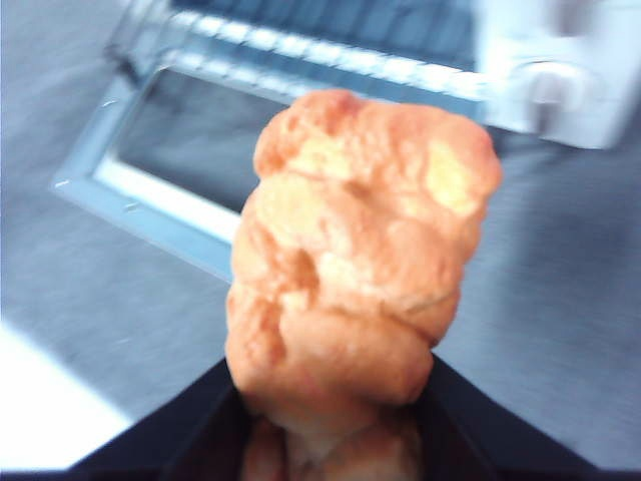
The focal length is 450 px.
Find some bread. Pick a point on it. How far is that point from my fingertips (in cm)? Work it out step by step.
Where the fingertips would meet: at (332, 347), depth ≈ 12.3 cm
Bread: at (361, 250), depth ≈ 8.1 cm
Ahead = object depth - fingertip depth = 8.1 - 12.3 = -4.2 cm
Right of the fingertips ≈ 0.5 cm
Down from the fingertips ≈ -2.8 cm
Distance = sqrt(ahead^2 + right^2 + down^2) = sqrt((-4.2)^2 + 0.5^2 + (-2.8)^2) = 5.1 cm
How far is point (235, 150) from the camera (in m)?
0.371
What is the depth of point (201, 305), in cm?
33.8
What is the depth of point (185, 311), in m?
0.341
